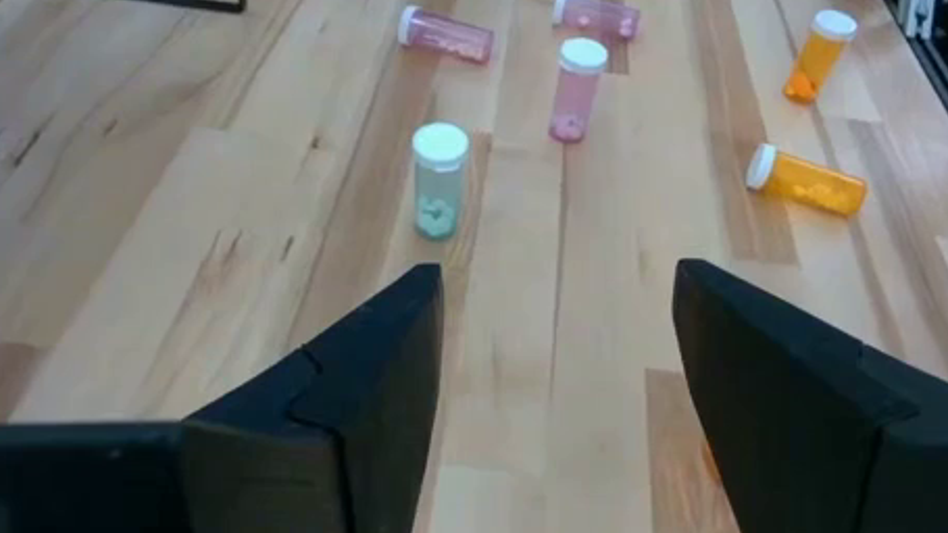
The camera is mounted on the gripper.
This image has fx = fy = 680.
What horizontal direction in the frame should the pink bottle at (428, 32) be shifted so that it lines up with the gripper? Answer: right
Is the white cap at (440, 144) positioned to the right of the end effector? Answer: no
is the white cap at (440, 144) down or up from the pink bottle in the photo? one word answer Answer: down
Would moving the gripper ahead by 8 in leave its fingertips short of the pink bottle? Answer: yes
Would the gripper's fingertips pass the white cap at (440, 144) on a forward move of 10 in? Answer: yes
